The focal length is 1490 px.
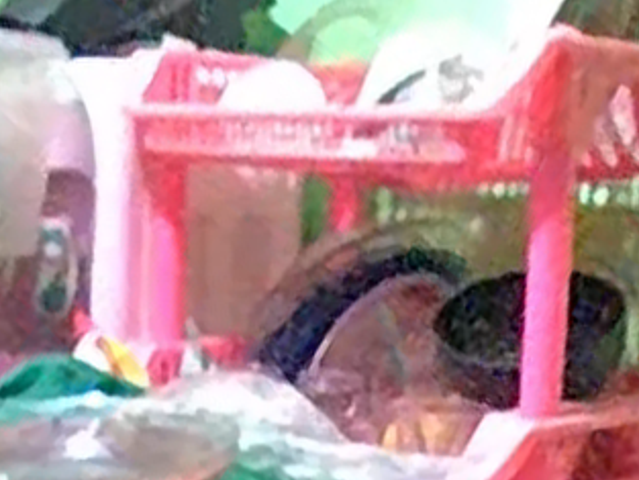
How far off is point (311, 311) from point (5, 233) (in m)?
0.291

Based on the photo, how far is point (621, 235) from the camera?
4.115 feet

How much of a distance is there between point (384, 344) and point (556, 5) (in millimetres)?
328

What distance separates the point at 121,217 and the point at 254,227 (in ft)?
0.399

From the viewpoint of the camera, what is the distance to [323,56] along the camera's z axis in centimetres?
135.2

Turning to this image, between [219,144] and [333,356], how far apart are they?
0.663ft

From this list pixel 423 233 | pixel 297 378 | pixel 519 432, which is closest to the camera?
pixel 519 432

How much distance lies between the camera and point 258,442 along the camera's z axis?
910mm

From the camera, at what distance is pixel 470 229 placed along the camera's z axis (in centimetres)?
137.5

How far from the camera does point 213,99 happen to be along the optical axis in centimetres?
128.5

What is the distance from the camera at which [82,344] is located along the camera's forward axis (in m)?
1.285

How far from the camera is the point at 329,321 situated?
4.054 ft

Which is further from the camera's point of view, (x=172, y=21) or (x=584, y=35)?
(x=172, y=21)

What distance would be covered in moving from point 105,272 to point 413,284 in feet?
0.962

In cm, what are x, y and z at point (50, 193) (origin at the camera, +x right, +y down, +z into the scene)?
(-24.0, -4.2, 131.6)

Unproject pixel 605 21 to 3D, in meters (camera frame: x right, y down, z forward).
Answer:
(0.205, -0.157, 1.085)

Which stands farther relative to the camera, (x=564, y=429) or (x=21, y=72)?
(x=21, y=72)

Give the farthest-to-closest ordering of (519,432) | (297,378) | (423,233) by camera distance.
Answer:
(423,233), (297,378), (519,432)

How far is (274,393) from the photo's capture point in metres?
0.976

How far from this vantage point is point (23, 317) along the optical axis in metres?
1.368

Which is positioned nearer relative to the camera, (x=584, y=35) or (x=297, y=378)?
(x=584, y=35)

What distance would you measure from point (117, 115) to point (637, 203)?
45.0 centimetres

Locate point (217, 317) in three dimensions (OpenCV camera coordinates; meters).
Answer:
(-0.092, 0.070, 1.331)
